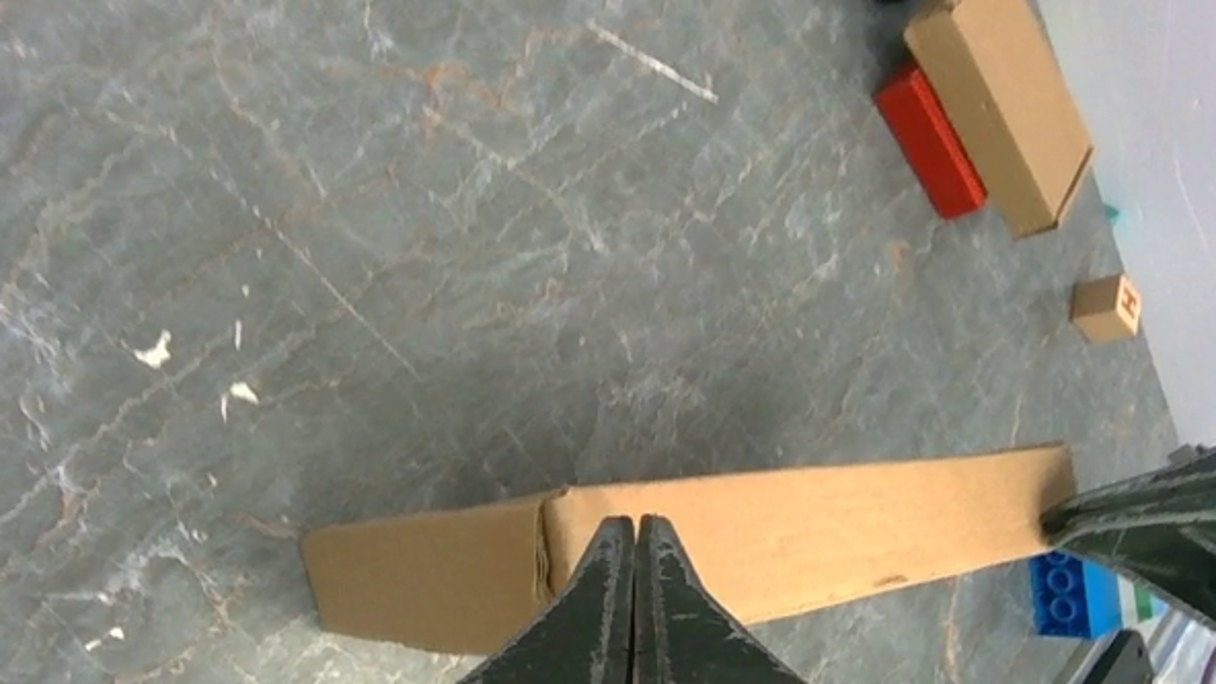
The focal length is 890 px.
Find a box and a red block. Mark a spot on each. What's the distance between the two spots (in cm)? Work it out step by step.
Box: pixel (810, 537), depth: about 20.2 cm
Red block: pixel (906, 99), depth: about 45.3 cm
Gap across the image: about 21.5 cm
Depth gap = 45.3 - 20.2 = 25.1 cm
Total distance = sqrt(gap across the image^2 + depth gap^2) = sqrt(21.5^2 + 25.1^2) = 33.0 cm
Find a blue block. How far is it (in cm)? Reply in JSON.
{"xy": [1077, 588], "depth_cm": 49.4}
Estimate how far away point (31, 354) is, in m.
0.226
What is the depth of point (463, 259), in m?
0.305
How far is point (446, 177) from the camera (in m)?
0.305
